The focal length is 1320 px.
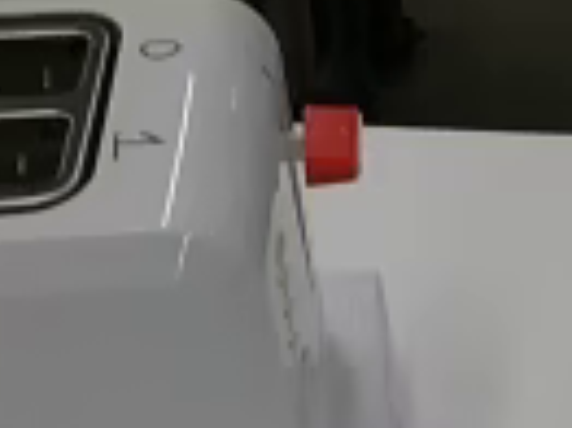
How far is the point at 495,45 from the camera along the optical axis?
6.996 ft

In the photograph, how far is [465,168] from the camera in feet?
2.474

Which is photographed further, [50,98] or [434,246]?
[434,246]

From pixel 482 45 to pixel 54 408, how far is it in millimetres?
1803

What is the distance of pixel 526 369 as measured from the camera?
0.633 metres

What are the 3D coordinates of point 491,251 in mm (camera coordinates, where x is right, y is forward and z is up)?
(109, 699, -20)

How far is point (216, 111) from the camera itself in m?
0.418

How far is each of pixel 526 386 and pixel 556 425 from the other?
0.091 ft

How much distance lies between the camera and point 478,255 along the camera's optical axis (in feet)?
2.289

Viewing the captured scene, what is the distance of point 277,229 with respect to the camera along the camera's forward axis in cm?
42.5

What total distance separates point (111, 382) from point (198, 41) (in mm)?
118

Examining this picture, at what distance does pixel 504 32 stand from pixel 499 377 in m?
1.593

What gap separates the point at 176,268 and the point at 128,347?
0.104ft

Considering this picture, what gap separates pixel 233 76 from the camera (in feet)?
1.422

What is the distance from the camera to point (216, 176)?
39.6 centimetres

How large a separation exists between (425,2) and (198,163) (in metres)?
1.901

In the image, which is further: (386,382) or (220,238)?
(386,382)

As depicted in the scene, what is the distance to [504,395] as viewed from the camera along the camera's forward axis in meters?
0.622

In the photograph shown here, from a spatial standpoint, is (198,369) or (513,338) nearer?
(198,369)

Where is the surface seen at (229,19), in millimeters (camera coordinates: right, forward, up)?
(-19, 456, 67)

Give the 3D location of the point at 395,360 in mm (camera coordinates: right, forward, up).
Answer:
(53, 647, -72)
